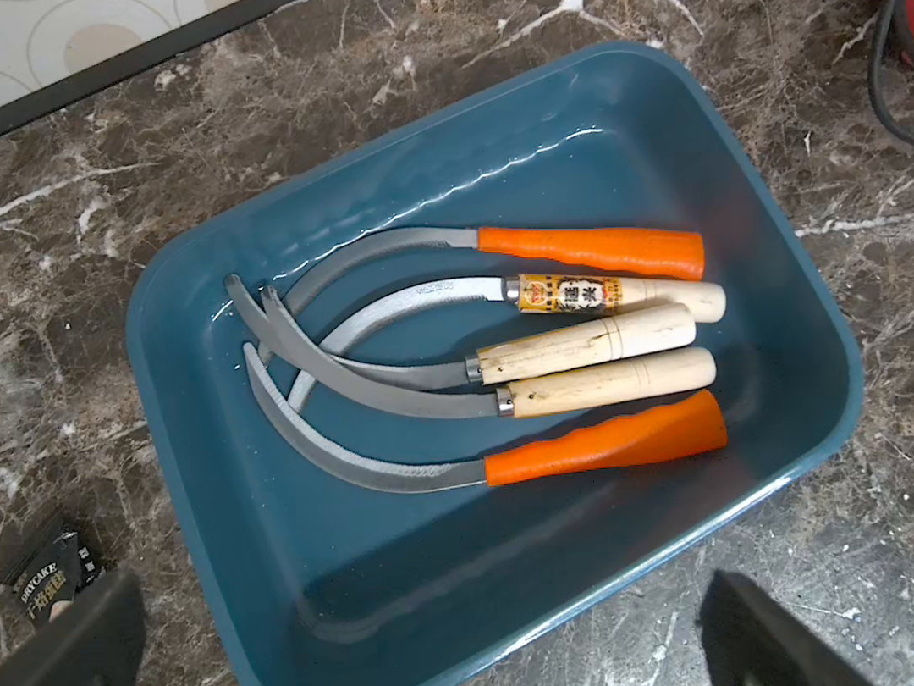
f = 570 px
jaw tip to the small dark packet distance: 12.5 inches.
